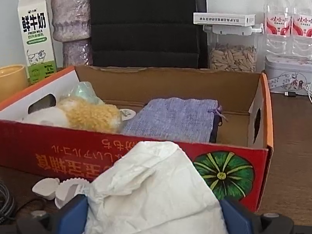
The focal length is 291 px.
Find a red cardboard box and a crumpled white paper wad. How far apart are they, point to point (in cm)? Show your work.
Red cardboard box: at (108, 149), depth ≈ 26.0 cm
Crumpled white paper wad: at (155, 213), depth ≈ 11.4 cm
Gap in the image plane ≈ 4.6 cm
Depth gap = 26.0 − 11.4 = 14.6 cm
Distance = √(gap in the image plane² + depth gap²) = √(4.6² + 14.6²) = 15.3 cm
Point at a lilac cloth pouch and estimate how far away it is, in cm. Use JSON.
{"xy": [174, 116], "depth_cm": 33.7}
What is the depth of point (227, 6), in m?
0.613
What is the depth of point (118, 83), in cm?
48.3
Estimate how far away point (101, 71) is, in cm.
48.3
